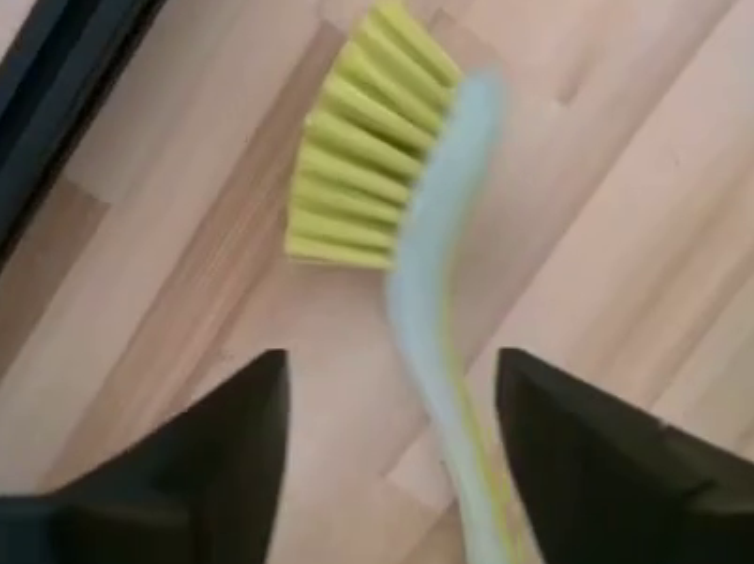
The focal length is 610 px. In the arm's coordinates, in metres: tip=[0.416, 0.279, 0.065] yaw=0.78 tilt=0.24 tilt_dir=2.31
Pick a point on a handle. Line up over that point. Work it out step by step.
Handle: pixel (441, 364)
Where the gripper would land: (374, 312)
Error right in the picture ≈ 0.020 m
Error up in the picture ≈ -0.015 m
Picture right, in the arm's axes = (cos(yaw), sin(yaw)) = (cos(0.78), sin(0.78)) = (0.711, 0.703)
Picture up, in the arm's axes = (-sin(yaw), cos(yaw)) = (-0.703, 0.711)
Move = error right × picture right + error up × picture up = 0.020 × (0.711, 0.703) + (-0.015) × (-0.703, 0.711) = (0.025, 0.003) m
New position = tip + move = (0.416, 0.279) + (0.025, 0.003) = (0.441, 0.282) m
Length of the move = √(0.025² + 0.003²) = 0.025 m
Lined up before the move (within 0.02 m)? 0.025 ≥ 0.02, so no
